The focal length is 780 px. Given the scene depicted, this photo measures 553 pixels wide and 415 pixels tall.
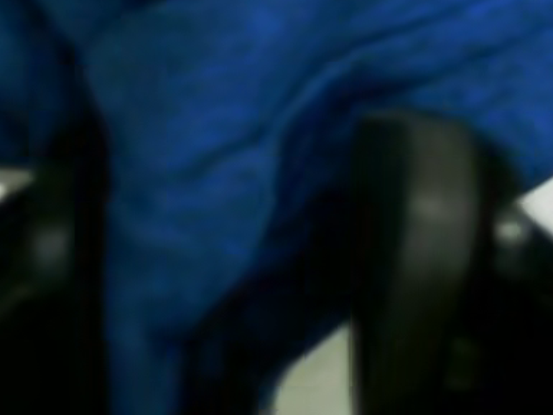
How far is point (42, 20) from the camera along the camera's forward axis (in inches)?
4.69

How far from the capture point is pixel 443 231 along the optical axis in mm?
86

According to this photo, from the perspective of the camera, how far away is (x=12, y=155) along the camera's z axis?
119 mm

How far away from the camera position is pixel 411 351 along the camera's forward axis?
0.293ft

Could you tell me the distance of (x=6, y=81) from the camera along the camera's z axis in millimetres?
117
